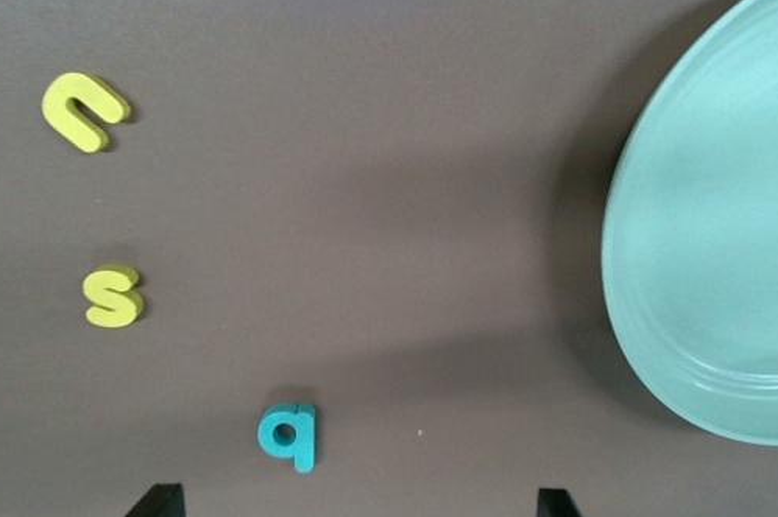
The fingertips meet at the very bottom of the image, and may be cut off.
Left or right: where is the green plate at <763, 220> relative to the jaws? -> right
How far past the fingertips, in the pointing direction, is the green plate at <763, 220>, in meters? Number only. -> 0.092
